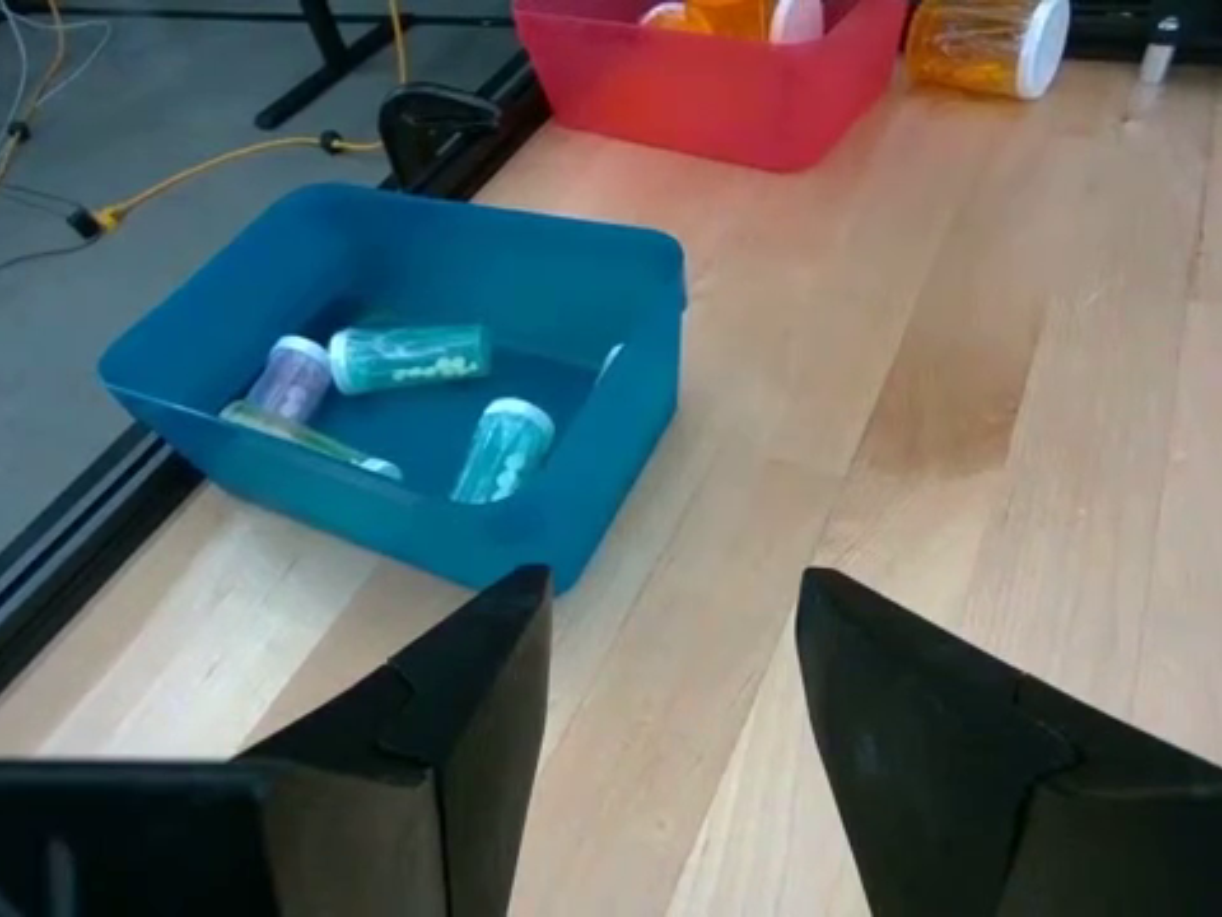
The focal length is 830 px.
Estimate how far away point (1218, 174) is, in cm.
36.0
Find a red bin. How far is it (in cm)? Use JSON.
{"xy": [752, 103], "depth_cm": 39.8}
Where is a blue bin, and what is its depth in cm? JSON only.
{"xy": [355, 255], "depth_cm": 36.4}
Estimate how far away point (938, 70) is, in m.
0.44
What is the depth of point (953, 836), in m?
0.07
